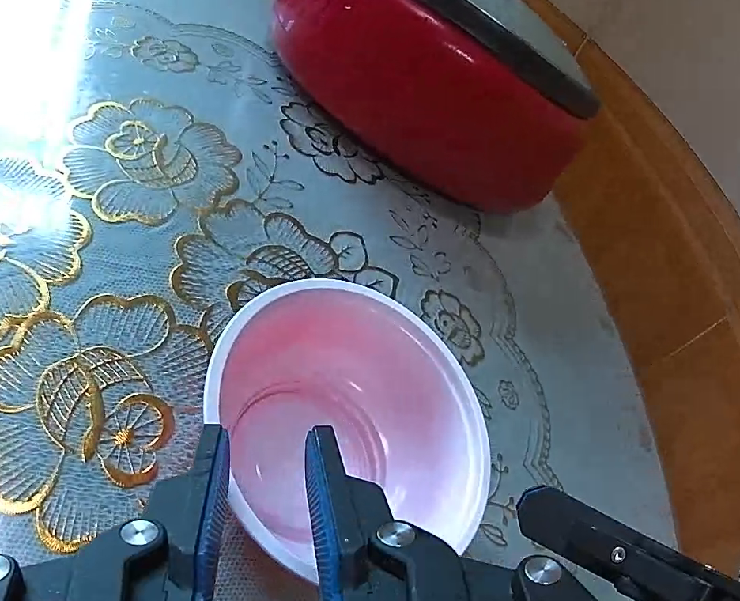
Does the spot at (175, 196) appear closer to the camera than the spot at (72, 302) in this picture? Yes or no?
No.
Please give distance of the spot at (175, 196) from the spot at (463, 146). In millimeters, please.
Around 225 millimeters.
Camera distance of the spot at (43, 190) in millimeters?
Around 198 millimeters.
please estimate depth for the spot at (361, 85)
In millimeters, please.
Around 340 millimeters.
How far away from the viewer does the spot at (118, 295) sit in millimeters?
Around 193 millimeters.
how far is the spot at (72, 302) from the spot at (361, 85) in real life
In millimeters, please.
Around 260 millimeters.
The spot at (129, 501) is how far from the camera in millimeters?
Around 151 millimeters.
